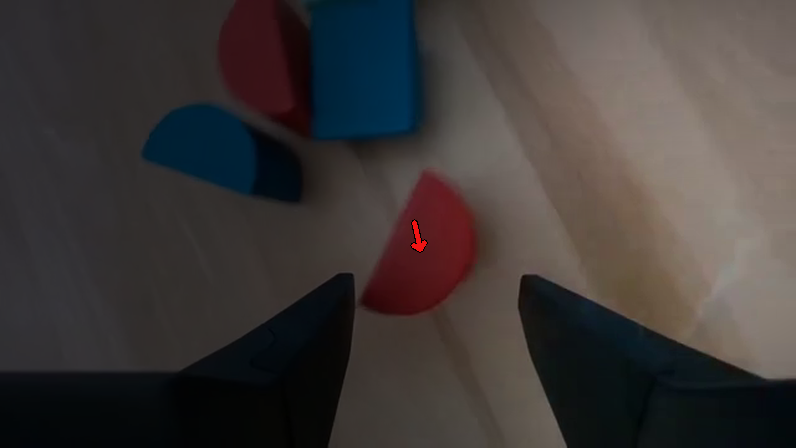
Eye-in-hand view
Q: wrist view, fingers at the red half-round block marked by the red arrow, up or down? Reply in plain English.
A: To aim directly at the red half-round block marked by the red arrow, the end effector must shift, in its own camera frame, up.
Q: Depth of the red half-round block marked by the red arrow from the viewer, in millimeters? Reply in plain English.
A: From where the picture was taken, the red half-round block marked by the red arrow is about 105 millimetres away.
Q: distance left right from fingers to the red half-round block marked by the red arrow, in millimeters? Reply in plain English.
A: The lateral shift required before the jaws line up with the red half-round block marked by the red arrow is 5 millimetres left.
